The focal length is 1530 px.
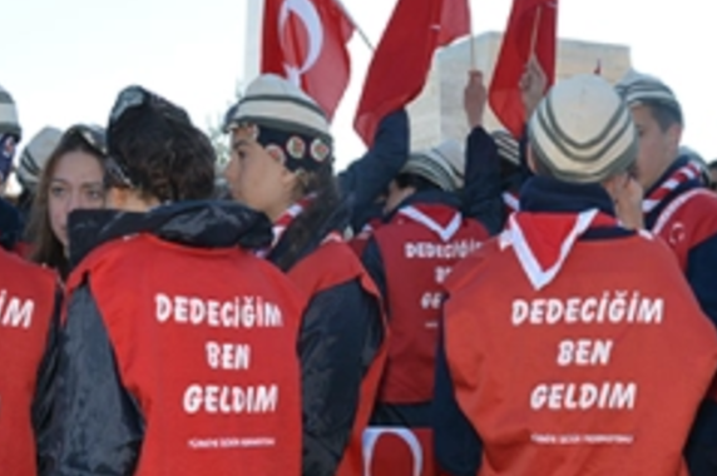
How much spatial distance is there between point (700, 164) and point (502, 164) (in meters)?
0.84

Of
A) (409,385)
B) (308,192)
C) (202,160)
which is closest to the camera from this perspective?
(202,160)

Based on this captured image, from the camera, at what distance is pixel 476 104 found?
6477 mm

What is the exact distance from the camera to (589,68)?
1223 centimetres

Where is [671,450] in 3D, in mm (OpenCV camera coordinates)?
(684, 465, 3339)

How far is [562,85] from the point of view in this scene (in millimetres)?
3638

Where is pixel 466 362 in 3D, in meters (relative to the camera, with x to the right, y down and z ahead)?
(0.24, 0.28, 3.45)

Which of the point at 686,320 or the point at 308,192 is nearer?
the point at 686,320

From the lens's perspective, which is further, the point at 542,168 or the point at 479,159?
the point at 479,159

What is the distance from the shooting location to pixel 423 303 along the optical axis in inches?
234

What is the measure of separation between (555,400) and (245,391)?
0.69m

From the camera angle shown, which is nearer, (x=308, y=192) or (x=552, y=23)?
(x=308, y=192)

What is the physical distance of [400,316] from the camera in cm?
595

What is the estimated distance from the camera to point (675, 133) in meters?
5.54

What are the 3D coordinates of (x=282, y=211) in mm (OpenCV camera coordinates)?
(-196, -71, 3994)

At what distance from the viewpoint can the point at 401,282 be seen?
595 cm

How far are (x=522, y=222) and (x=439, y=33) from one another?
3.34 metres

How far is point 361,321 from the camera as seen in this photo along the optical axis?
3687 mm

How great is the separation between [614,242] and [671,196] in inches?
77.6

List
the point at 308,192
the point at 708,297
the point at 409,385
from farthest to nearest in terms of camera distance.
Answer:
the point at 409,385
the point at 708,297
the point at 308,192

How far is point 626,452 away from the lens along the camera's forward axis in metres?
3.33

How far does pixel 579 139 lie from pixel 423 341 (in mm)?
2481

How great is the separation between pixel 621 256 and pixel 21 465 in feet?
4.54
